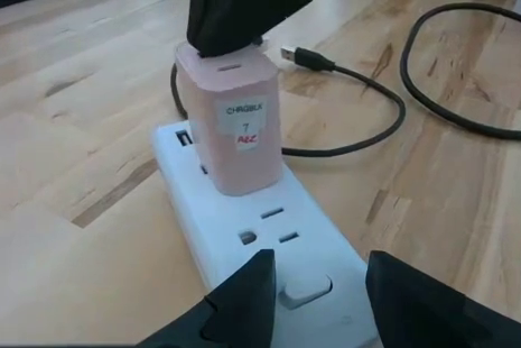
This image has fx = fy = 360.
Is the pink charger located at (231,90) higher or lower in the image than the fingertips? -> Higher
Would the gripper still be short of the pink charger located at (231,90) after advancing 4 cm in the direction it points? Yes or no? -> No
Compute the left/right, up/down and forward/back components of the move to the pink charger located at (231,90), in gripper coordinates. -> Left by 2.8 cm, up by 5.0 cm, forward by 1.9 cm
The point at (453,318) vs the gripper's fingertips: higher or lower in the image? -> Lower
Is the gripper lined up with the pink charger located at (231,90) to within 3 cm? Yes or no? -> No
